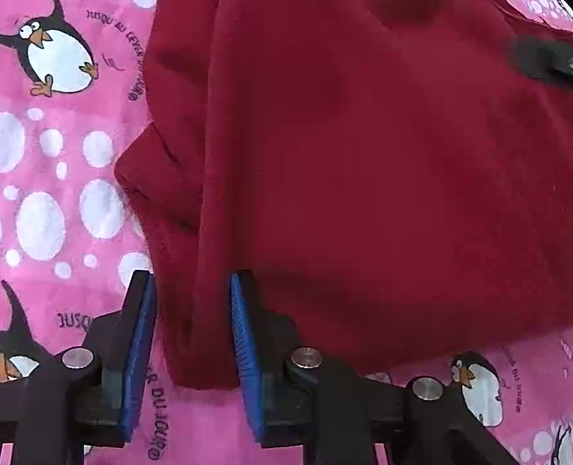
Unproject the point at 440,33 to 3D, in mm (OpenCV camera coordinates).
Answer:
(99, -113, 206)

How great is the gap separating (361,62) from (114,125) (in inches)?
4.29

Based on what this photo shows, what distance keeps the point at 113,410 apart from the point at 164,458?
2.39 inches

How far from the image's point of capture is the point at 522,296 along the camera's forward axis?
183 millimetres

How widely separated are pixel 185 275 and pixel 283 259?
0.106ft

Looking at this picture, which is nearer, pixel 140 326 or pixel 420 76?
pixel 140 326

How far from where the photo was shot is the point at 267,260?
131 mm

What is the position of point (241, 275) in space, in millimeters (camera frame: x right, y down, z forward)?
(-13, 13, 119)

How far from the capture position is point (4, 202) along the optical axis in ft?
0.373

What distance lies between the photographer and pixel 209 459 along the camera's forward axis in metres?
0.119

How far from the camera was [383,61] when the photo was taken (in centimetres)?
16.9

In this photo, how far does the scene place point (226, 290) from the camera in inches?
4.77

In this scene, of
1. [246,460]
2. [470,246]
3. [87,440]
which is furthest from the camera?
[470,246]

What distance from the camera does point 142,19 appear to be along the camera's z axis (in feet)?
0.539

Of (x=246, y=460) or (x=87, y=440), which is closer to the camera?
(x=87, y=440)

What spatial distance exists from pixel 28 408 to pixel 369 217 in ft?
0.416

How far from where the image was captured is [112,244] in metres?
0.129

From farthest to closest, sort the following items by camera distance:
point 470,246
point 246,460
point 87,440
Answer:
point 470,246
point 246,460
point 87,440

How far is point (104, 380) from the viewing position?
7.2cm

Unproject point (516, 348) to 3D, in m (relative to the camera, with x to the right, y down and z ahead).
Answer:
(0.135, 0.069, 0.196)

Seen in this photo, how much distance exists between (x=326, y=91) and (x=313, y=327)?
0.090 metres

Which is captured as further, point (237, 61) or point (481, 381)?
point (481, 381)

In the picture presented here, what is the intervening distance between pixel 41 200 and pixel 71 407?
86 millimetres
